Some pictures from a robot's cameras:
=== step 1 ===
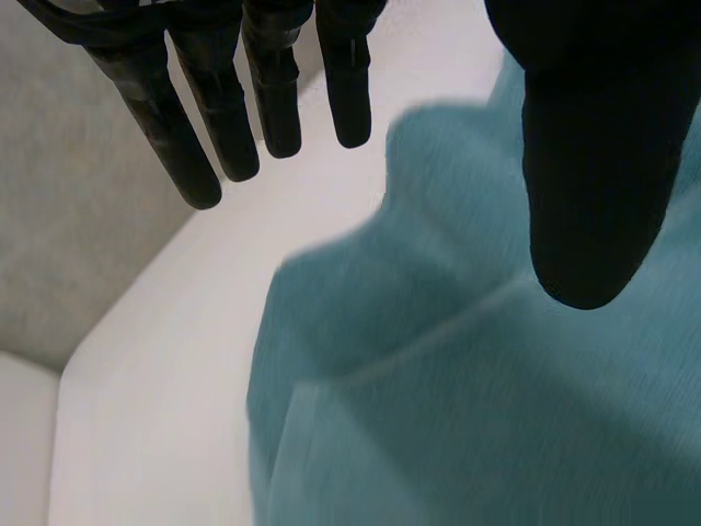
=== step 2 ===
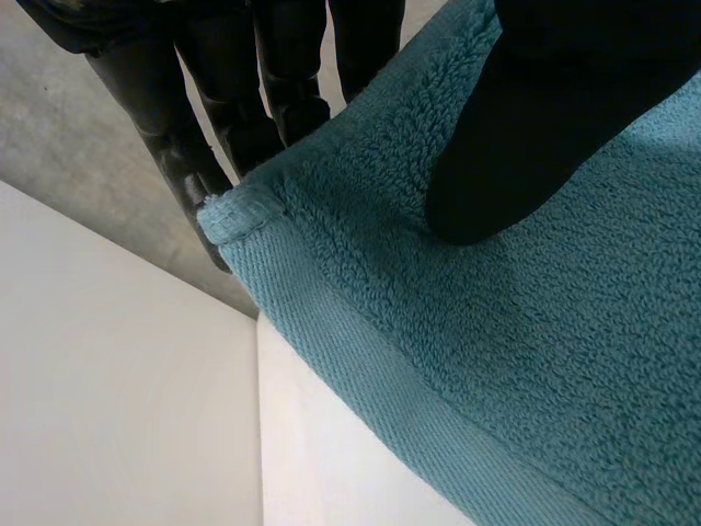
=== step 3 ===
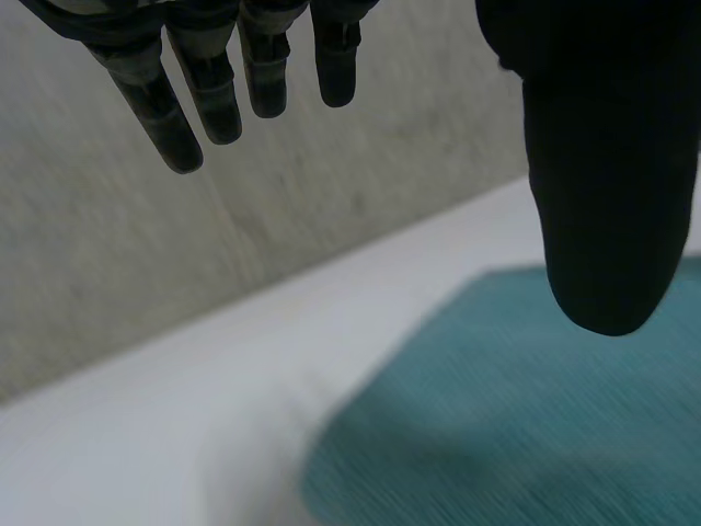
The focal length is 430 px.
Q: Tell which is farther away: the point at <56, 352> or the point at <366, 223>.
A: the point at <366, 223>
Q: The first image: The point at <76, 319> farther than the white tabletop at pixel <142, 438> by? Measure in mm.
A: 216 mm
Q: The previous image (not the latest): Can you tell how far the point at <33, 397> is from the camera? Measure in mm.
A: 281 mm
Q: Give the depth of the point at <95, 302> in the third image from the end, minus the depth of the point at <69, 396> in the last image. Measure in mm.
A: 94 mm
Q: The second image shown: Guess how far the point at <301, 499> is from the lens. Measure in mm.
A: 297 mm
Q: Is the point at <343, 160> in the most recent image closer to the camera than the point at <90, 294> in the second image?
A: no
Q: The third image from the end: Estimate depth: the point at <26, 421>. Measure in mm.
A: 479 mm
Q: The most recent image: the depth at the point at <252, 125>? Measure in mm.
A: 618 mm
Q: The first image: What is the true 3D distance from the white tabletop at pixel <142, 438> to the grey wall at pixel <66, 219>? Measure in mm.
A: 328 mm
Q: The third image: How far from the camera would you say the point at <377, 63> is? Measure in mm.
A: 689 mm
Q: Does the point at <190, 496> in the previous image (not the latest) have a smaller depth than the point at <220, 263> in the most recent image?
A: yes
